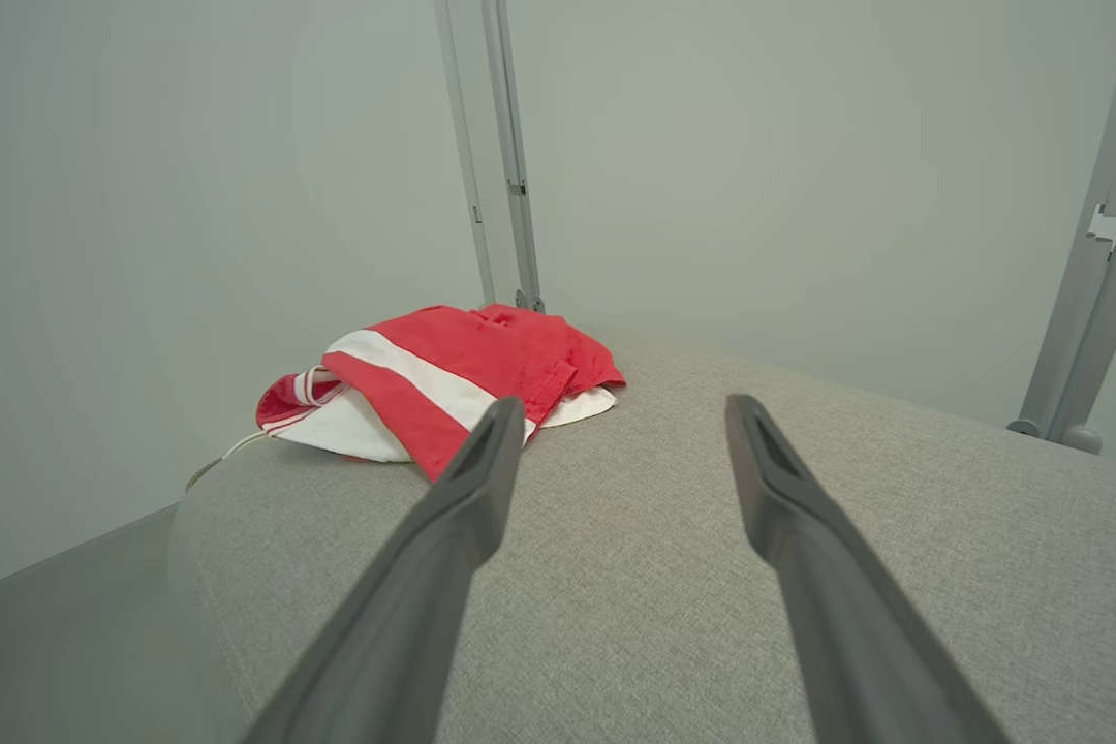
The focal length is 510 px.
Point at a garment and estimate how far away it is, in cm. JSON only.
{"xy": [388, 404], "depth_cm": 38.8}
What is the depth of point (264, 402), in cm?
43.0
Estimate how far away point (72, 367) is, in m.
0.723
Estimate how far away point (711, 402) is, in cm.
45.1
